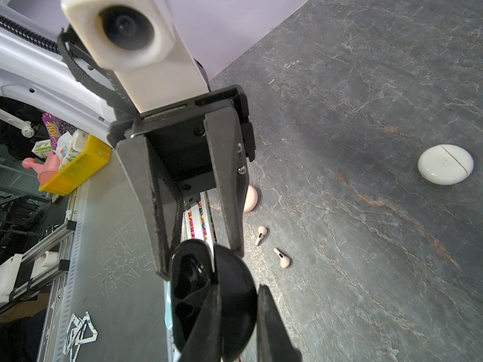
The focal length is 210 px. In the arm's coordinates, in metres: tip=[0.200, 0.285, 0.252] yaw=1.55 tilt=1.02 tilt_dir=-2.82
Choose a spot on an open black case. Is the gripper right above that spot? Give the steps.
Open black case: pixel (190, 283)
Where the gripper would land: (236, 299)
Gap right in the image ≈ -0.018 m
Gap up in the image ≈ 0.007 m
Image right, in the arm's axes = (cos(yaw), sin(yaw)) = (cos(1.55), sin(1.55)) = (0.021, 1.000)
Image up, in the arm's axes = (-sin(yaw), cos(yaw)) = (-1.000, 0.021)
Move = gap right * image right + gap up * image up = -0.018 * (0.021, 1.000) + 0.007 * (-1.000, 0.021) = (-0.007, -0.018) m
New position = tip + move = (0.200, 0.285) + (-0.007, -0.018) = (0.193, 0.267) m
Distance to move = sqrt((-0.007)^2 + (-0.018)^2) = 0.019 m
Lined up (within 0.02 m)? 0.019 < 0.02, so yes
